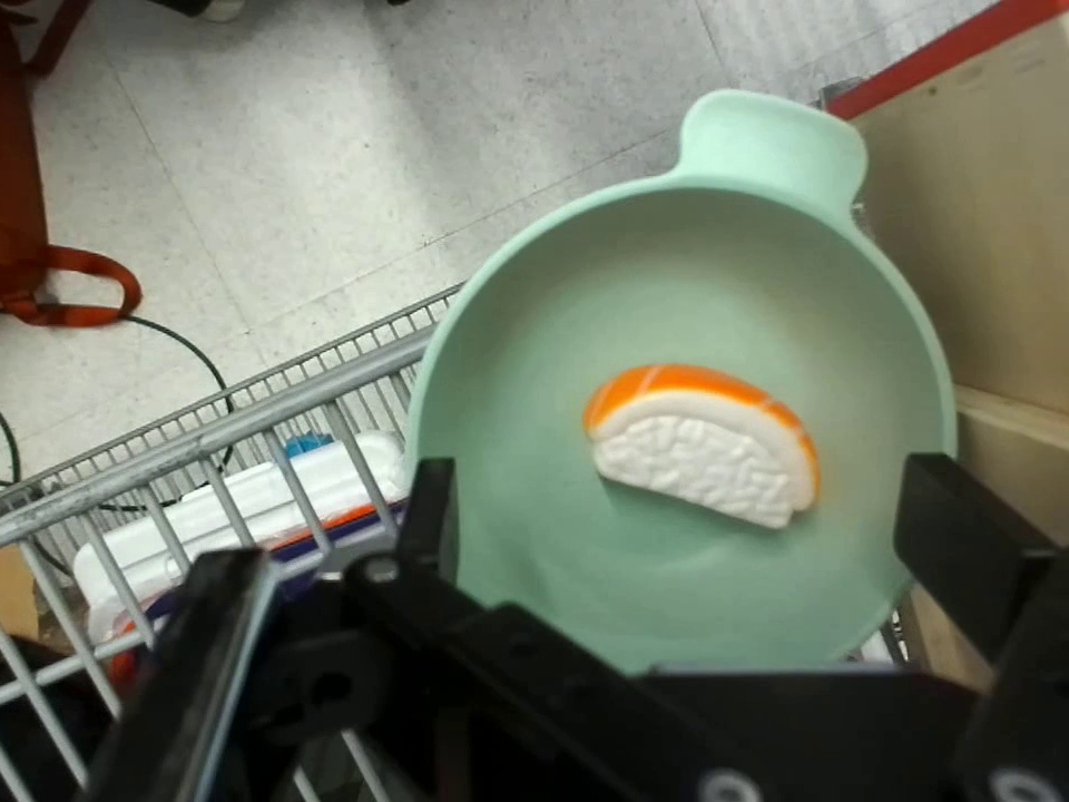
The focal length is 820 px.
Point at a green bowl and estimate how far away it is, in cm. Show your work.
Pixel: (770, 255)
Endpoints: (551, 214), (867, 640)
Size in the image = √((867 − 551)² + (640 − 214)²) = 530 px
Real size ≈ 11.6 cm
Depth = focal length × real size / size in the image = 820 × 11.6 / 530 = 17.9 cm
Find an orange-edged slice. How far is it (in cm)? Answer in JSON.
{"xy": [699, 446], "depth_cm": 19.8}
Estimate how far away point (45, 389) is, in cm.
93.5
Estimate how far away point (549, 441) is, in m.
0.21
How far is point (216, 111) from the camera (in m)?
0.89
